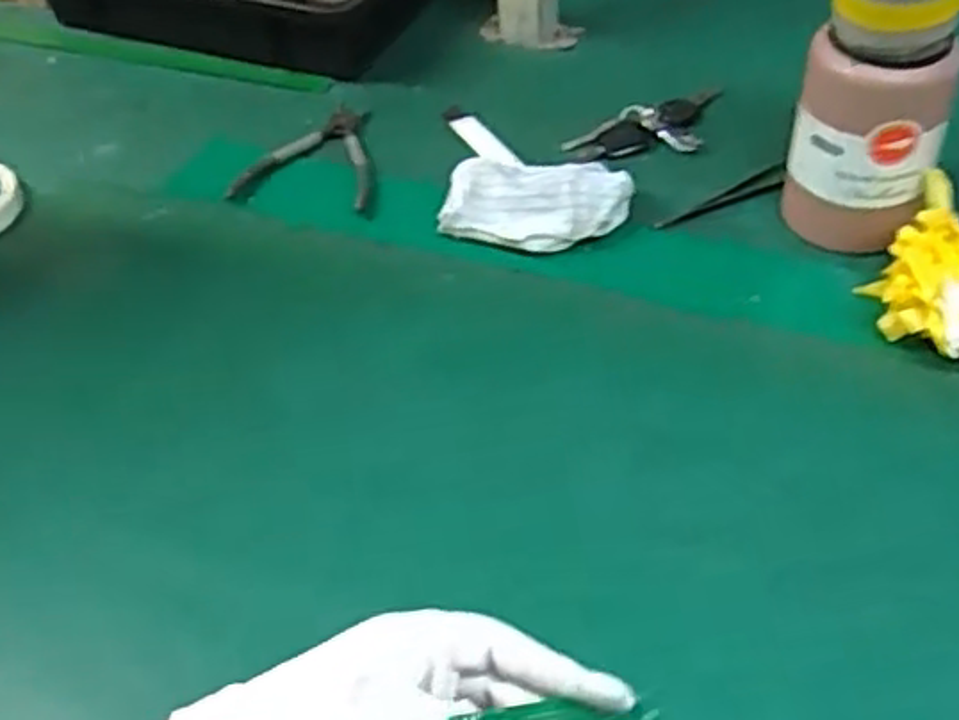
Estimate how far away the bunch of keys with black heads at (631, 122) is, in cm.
81.0
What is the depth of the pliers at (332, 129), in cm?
80.8
